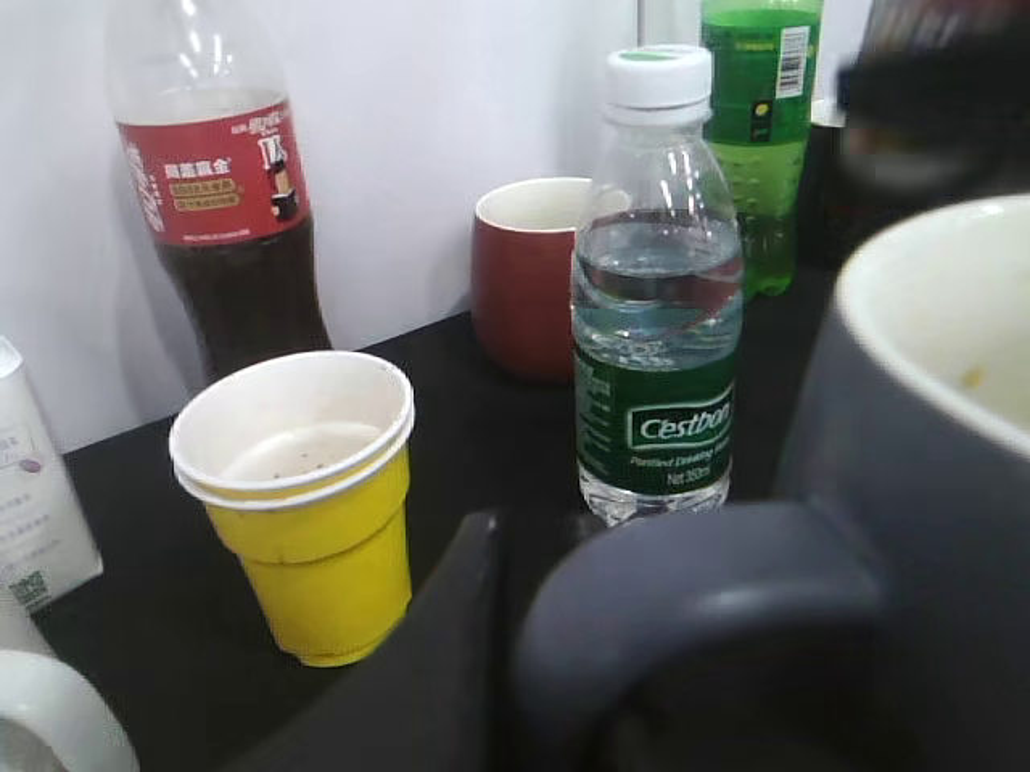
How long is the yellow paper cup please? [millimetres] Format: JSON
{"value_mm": 97}
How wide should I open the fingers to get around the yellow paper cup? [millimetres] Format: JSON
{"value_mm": 56}
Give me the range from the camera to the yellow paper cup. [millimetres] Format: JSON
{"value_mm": 211}
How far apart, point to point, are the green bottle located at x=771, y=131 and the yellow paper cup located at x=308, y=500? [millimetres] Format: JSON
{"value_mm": 313}
